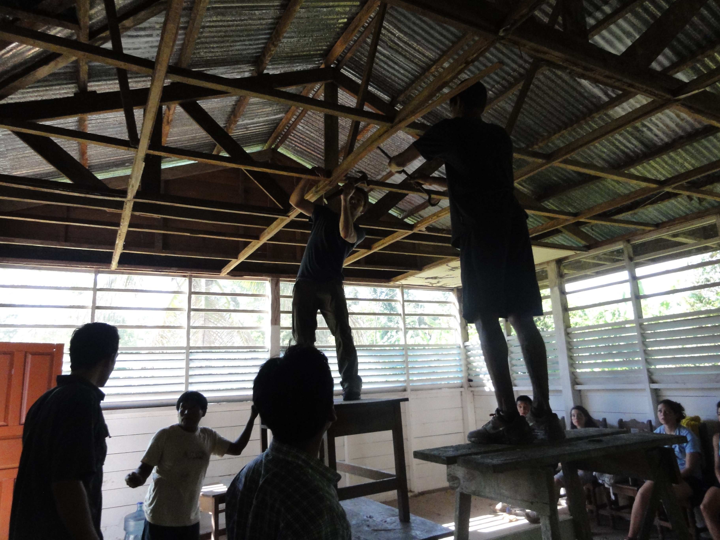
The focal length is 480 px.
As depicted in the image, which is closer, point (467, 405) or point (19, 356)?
point (19, 356)

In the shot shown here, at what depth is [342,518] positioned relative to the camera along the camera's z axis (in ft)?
3.82

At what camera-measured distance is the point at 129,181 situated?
4.27 meters

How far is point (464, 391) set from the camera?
28.8ft

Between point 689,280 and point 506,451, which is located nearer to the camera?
point 506,451

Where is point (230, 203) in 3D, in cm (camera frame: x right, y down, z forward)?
(-130, -66, 486)

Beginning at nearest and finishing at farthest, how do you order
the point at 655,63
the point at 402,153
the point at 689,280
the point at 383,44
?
the point at 402,153 → the point at 655,63 → the point at 383,44 → the point at 689,280

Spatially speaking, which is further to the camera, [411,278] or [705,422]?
[411,278]

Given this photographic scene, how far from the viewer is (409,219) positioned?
24.9 ft

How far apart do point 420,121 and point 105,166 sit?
12.1 feet

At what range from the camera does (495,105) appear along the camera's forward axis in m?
4.78

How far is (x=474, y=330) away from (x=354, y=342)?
8.39 feet

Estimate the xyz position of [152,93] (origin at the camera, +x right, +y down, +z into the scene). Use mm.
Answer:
(-1243, -1056, 2885)

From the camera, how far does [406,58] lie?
4742mm

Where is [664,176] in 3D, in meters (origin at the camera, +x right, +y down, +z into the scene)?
(3.33, -1.02, 5.28)

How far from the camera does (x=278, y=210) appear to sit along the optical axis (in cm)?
496

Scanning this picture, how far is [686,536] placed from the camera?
1.68 m

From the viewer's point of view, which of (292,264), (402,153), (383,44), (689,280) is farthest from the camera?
(292,264)

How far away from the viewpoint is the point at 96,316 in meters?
6.29

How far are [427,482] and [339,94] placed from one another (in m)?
6.23

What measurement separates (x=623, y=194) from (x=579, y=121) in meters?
1.44

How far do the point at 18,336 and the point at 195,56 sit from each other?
4.17m

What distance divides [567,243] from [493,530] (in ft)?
13.2
